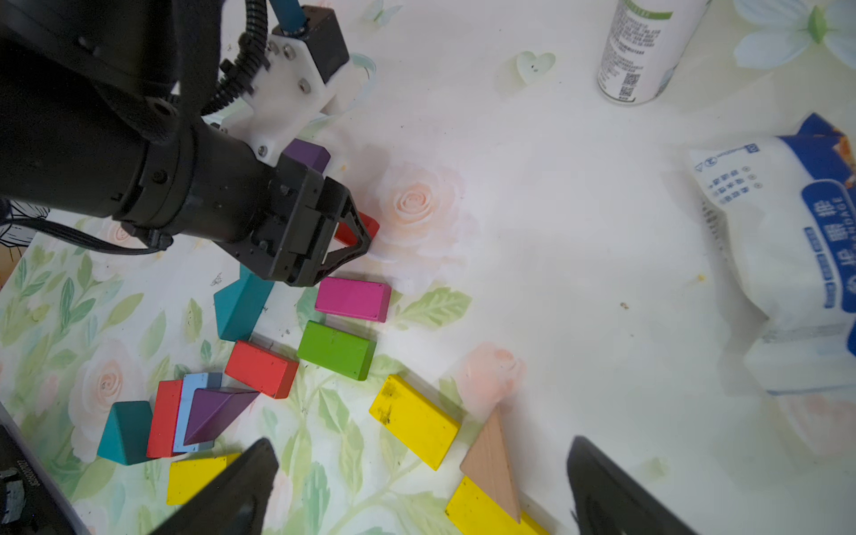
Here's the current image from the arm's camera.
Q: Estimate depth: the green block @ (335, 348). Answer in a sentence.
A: The z-distance from the camera to the green block @ (335, 348) is 23.6 centimeters.
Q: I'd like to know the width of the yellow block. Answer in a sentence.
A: For the yellow block, the width is 3.2 centimeters.
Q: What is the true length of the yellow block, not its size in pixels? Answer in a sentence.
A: The true length of the yellow block, not its pixel size, is 5.9 centimeters.
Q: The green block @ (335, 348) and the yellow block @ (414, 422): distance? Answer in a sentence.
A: In the real scene, the green block @ (335, 348) and the yellow block are separated by 8.1 centimeters, point to point.
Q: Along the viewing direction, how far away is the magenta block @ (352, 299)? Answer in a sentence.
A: The magenta block @ (352, 299) sits 24.4 centimeters from the camera.
